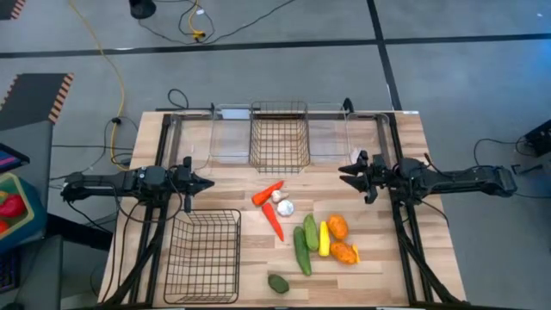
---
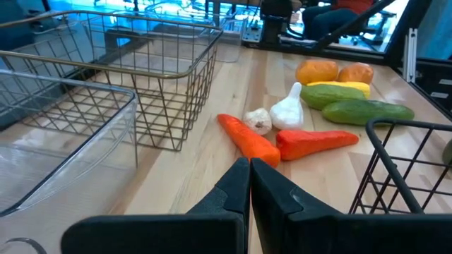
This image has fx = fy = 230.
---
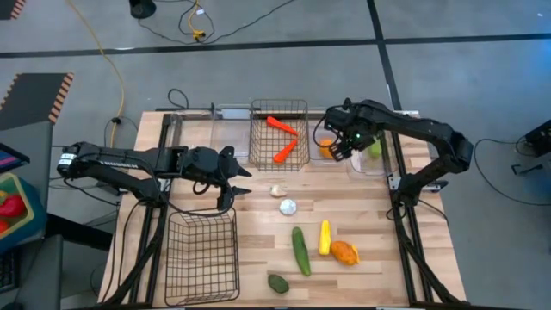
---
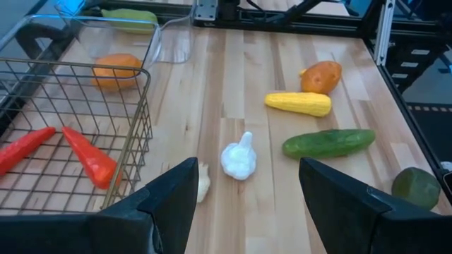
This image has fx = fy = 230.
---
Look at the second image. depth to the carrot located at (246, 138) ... 30 centimetres.
